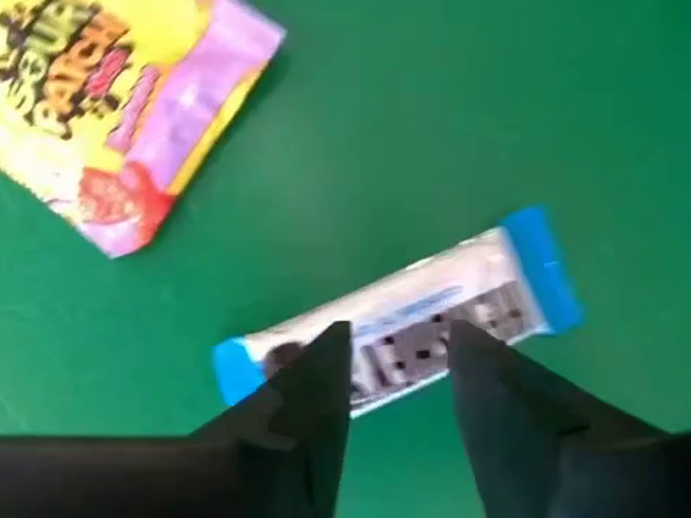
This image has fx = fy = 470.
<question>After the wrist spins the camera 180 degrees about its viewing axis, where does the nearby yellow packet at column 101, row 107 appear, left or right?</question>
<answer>Right.</answer>
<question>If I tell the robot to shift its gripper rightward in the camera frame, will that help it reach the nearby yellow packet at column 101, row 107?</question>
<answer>No.</answer>
